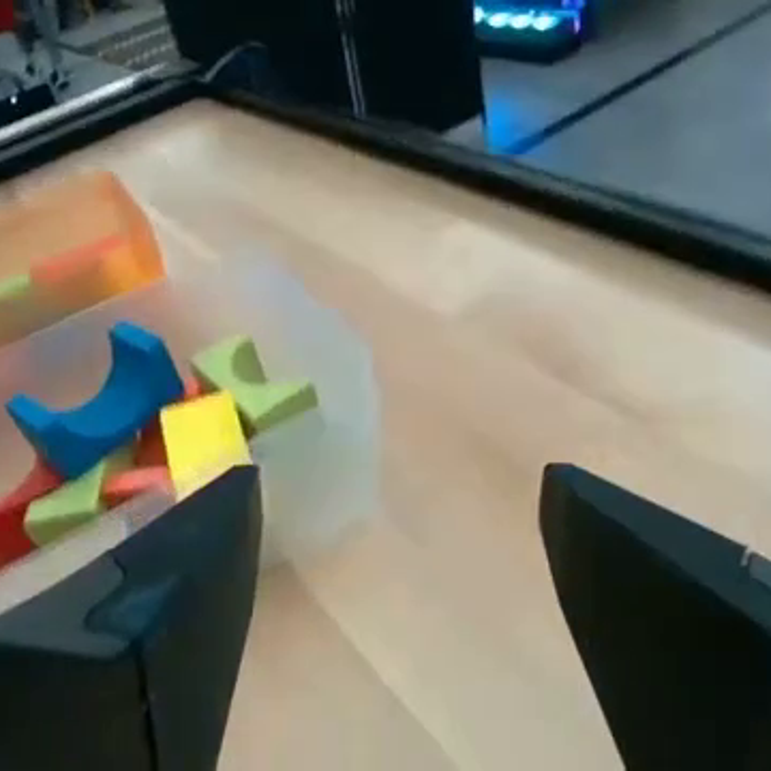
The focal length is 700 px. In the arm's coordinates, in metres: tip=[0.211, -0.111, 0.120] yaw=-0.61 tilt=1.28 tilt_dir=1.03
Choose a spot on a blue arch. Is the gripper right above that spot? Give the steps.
Blue arch: pixel (99, 403)
Going straight down, the gripper lands: below the image
Error right in the image ~ -0.135 m
Error up in the image ~ 0.155 m
Image right, in the arm's axes = (cos(yaw), sin(yaw)) = (cos(-0.61), sin(-0.61)) = (0.820, -0.573)
Image up, in the arm's axes = (-sin(yaw), cos(yaw)) = (0.573, 0.820)
Move = error right * image right + error up * image up = -0.135 * (0.820, -0.573) + 0.155 * (0.573, 0.820) = (-0.022, 0.204) m
Goal = tip + move = (0.211, -0.111) + (-0.022, 0.204) = (0.189, 0.093) m
Distance to move = sqrt((-0.022)**2 + 0.204**2) = 0.205 m
Lined up (within 0.02 m)? 0.205 >= 0.02, so no
